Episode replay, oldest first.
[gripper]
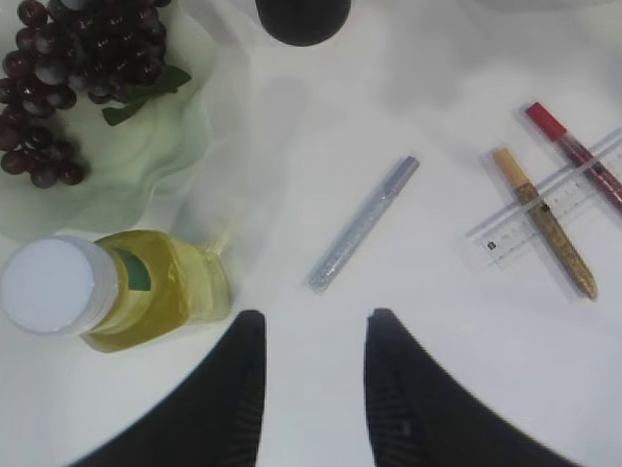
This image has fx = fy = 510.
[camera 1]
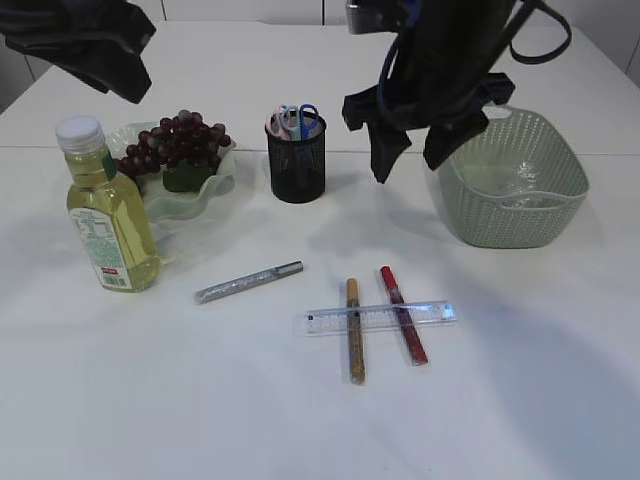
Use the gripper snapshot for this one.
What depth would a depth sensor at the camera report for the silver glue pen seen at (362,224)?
Approx. 396 millimeters.
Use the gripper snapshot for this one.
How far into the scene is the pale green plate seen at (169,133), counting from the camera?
Approx. 413 millimeters.
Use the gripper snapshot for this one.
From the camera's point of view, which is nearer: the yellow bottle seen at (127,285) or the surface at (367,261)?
The yellow bottle seen at (127,285).
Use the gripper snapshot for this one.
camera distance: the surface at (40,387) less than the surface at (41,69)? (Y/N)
N.
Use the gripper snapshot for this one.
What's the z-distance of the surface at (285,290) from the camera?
Approx. 399 millimeters.
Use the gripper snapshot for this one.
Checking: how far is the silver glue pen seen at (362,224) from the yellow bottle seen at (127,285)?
Approx. 210 millimeters.
